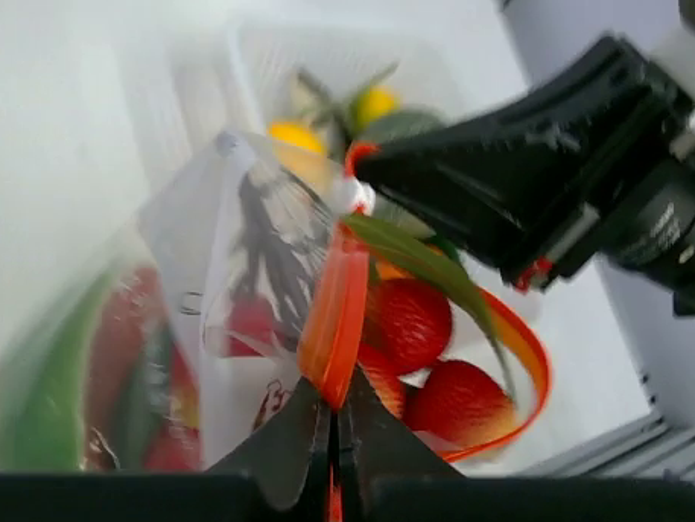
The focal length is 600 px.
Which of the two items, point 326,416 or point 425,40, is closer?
point 326,416

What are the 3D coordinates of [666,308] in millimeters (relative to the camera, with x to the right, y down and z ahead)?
(443, 66, 816)

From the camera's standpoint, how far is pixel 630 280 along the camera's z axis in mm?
850

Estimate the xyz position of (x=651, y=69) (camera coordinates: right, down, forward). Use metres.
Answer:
(0.115, -0.073, 0.228)

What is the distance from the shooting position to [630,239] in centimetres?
25.3

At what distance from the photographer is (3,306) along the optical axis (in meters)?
0.443

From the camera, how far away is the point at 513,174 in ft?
0.832

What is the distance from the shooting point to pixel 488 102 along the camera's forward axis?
82.6 centimetres

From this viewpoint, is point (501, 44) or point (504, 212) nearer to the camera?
point (504, 212)

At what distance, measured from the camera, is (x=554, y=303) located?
0.748 meters

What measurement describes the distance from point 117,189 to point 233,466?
486 millimetres

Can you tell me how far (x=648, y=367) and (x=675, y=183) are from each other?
0.690m

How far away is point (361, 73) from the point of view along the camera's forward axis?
2.049 feet

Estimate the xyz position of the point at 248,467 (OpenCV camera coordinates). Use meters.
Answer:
(-0.014, 0.029, 0.081)

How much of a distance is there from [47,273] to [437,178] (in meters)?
0.349

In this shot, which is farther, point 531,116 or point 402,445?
point 531,116

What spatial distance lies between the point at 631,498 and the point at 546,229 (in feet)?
0.762

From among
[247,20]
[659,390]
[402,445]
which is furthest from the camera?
[659,390]

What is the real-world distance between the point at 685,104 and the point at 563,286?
0.567 meters

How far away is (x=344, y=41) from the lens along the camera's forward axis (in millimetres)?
588

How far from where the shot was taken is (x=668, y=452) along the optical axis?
2.500 feet

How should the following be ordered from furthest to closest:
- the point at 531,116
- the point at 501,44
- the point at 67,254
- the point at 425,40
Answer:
the point at 501,44 → the point at 425,40 → the point at 67,254 → the point at 531,116

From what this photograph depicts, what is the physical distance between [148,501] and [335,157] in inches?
22.63
